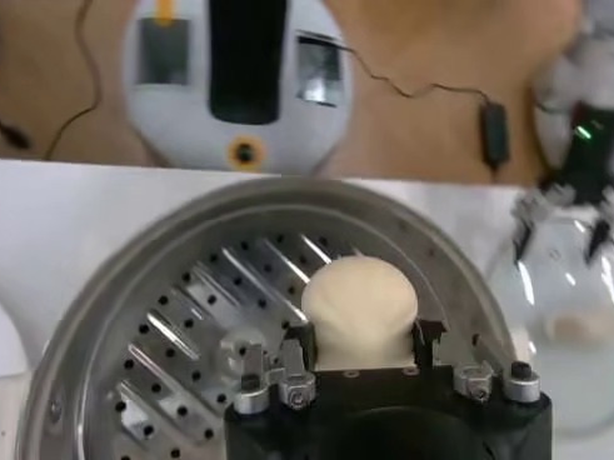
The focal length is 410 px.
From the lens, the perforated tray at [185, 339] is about 303 mm away.
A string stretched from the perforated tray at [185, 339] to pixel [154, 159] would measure 975 mm.
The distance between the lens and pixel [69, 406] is 258 mm.
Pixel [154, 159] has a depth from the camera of 1179 mm.
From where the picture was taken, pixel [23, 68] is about 1143 mm away.
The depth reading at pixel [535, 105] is 1436 mm.
